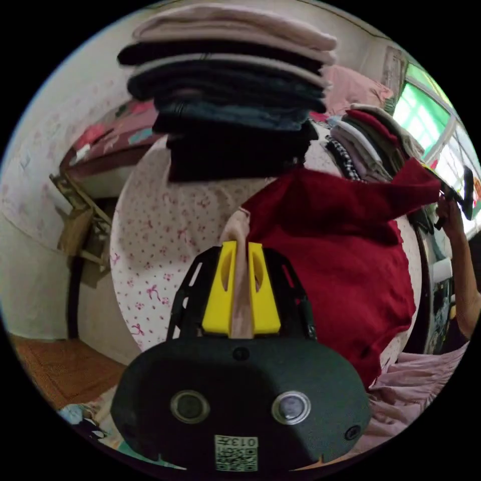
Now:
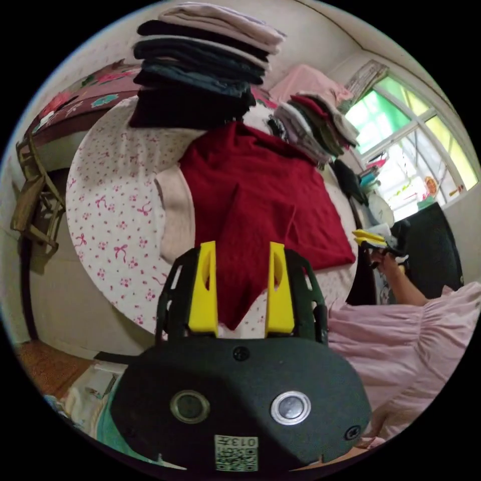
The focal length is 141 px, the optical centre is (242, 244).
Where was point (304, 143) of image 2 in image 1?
[374, 173]
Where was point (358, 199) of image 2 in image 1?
[424, 227]
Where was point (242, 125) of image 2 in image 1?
[307, 168]
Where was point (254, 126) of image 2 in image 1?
[314, 155]
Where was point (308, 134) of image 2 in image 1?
[378, 164]
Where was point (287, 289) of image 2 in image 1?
moved
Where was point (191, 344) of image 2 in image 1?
on the gripper
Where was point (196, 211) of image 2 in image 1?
hidden
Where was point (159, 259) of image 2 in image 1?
hidden
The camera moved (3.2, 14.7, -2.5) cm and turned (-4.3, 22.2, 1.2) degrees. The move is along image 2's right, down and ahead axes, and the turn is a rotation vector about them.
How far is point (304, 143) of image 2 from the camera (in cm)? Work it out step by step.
Match in image 1: (374, 173)
Lens distortion: too large to triangulate
Depth by eye ≈ 46.3 cm
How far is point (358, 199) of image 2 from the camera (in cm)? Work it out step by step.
Match in image 1: (424, 227)
Lens distortion: too large to triangulate
Depth by eye ≈ 70.6 cm
